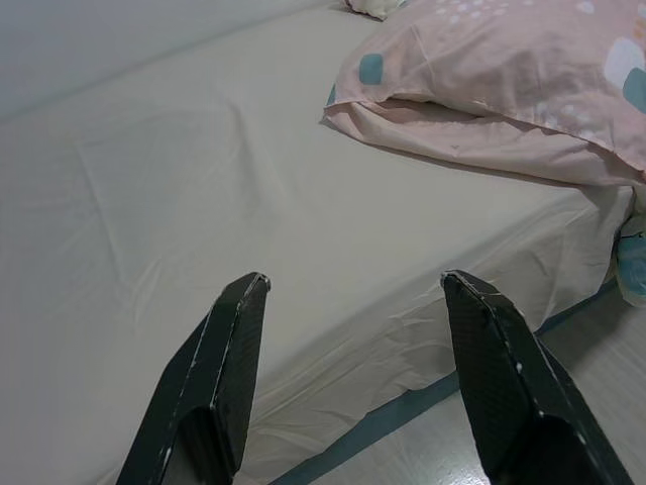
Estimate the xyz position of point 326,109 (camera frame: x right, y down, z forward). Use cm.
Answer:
(-0.2, -20.1, 62.1)

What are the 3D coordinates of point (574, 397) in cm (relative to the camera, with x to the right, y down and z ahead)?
(4.1, 2.6, 6.8)

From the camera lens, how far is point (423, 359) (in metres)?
0.55

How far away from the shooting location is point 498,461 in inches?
3.01

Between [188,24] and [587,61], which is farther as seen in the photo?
[188,24]

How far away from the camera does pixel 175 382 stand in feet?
0.23

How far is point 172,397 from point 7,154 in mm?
1028

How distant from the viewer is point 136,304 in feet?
1.71

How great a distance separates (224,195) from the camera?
59.9 cm

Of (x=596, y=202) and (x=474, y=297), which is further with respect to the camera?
(x=596, y=202)

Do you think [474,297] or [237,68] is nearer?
[474,297]

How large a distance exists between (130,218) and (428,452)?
25.92 inches

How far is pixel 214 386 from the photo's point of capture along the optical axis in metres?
0.07

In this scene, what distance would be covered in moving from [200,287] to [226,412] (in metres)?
0.46

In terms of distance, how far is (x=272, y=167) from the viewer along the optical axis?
0.61m

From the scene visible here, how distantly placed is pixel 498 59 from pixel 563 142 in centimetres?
13.3

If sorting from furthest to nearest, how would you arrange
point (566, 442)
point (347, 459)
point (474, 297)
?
1. point (347, 459)
2. point (474, 297)
3. point (566, 442)

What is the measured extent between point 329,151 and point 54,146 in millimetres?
606

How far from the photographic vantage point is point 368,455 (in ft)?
2.51

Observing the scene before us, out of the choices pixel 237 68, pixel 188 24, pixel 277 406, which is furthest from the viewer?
pixel 188 24

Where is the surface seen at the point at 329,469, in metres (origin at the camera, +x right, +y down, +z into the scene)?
(0.003, 0.420, 0.756)

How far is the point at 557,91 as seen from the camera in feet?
1.62

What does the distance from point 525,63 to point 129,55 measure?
85.9 cm
